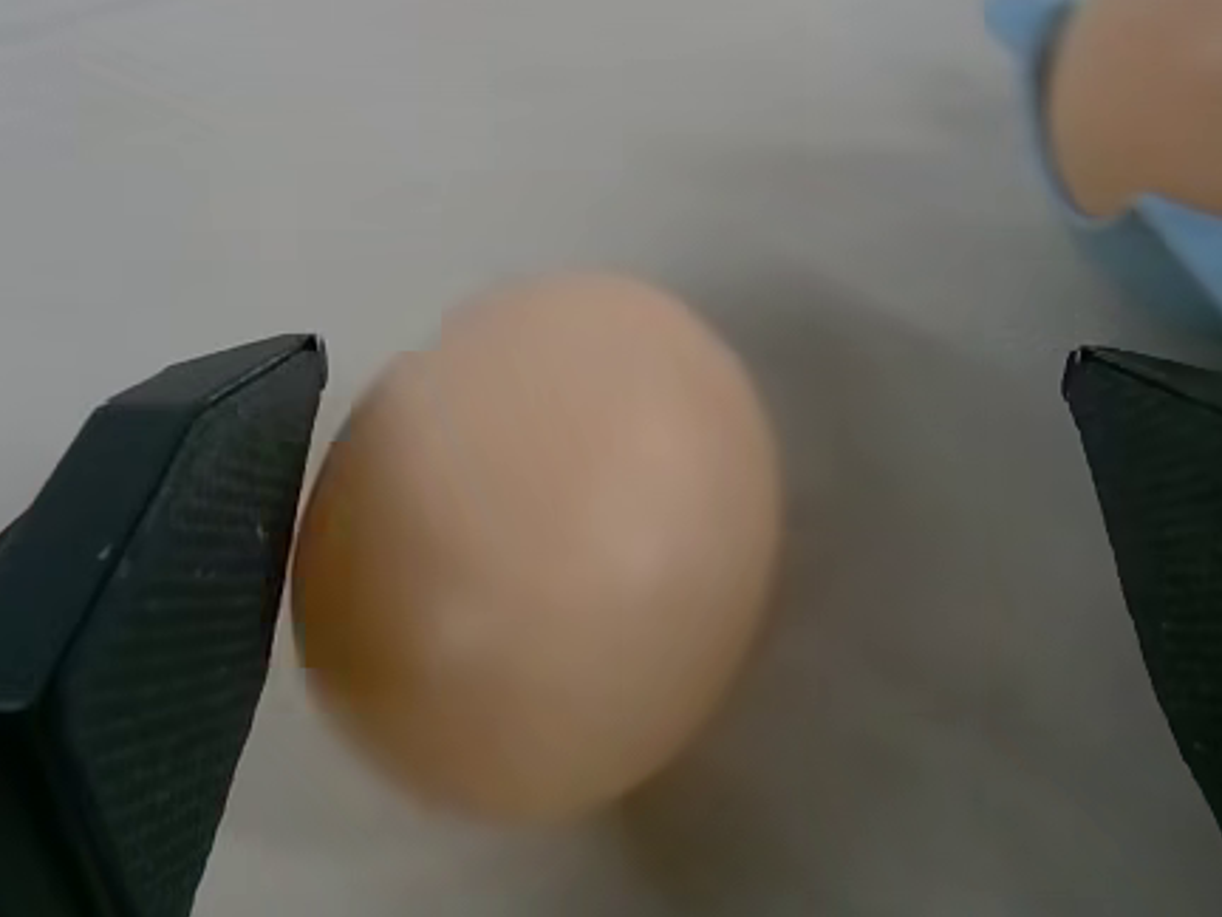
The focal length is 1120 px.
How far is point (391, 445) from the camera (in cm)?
8.5
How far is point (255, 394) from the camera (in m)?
0.09
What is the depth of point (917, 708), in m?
0.10
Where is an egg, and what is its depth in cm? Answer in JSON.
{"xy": [538, 553], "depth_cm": 8.2}
